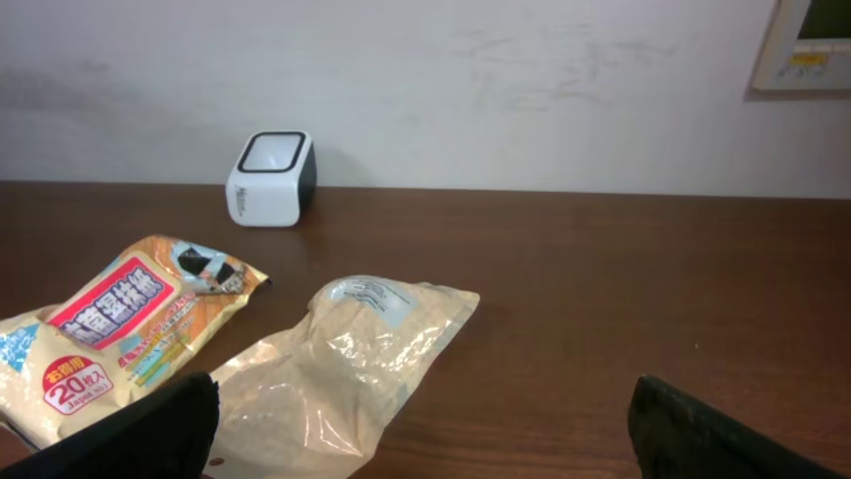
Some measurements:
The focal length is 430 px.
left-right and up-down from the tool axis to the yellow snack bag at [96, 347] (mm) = 231 left; 125 down
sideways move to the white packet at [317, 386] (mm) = 71 left
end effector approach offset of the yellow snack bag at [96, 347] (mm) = 168
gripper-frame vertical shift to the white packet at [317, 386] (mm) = 138 down
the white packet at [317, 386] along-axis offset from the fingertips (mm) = 148
